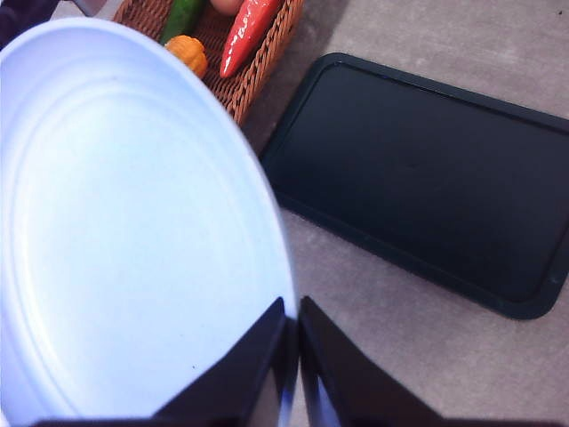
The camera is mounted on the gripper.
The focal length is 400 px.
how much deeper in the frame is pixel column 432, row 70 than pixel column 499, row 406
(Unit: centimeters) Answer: 9.3 centimeters.
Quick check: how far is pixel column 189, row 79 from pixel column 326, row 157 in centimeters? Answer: 26.6 centimeters.
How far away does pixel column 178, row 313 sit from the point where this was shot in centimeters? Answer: 14.3 centimeters.
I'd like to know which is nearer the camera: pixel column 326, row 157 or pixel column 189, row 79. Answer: Pixel column 189, row 79.
